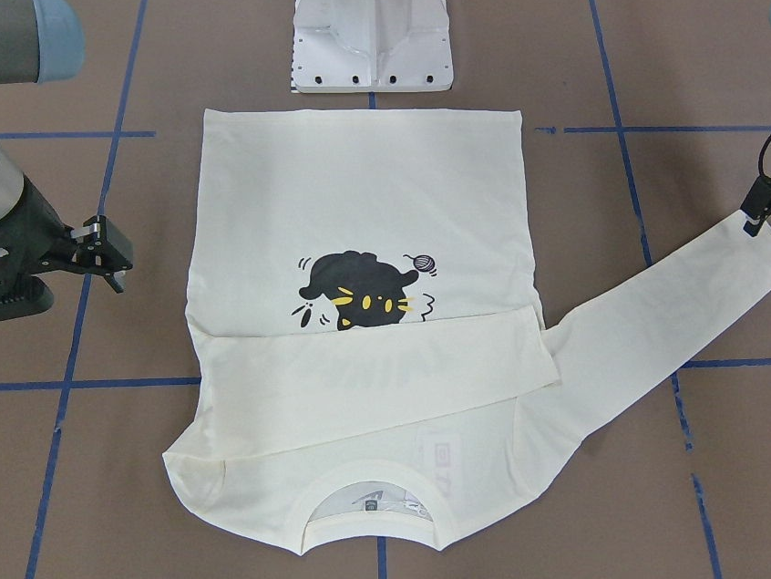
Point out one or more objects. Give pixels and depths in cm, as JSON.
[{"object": "cream long-sleeve cat shirt", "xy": [374, 346], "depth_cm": 84.1}]
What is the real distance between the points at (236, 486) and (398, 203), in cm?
45.1
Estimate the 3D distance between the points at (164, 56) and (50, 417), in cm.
60.4
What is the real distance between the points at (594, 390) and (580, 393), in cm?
2.2
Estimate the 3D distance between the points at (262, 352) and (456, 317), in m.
0.265
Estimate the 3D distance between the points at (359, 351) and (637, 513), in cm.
40.4
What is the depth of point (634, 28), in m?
1.125
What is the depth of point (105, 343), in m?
0.839
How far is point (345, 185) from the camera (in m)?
0.956
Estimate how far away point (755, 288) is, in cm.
91.4
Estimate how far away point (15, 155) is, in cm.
95.0
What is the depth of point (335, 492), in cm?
76.4
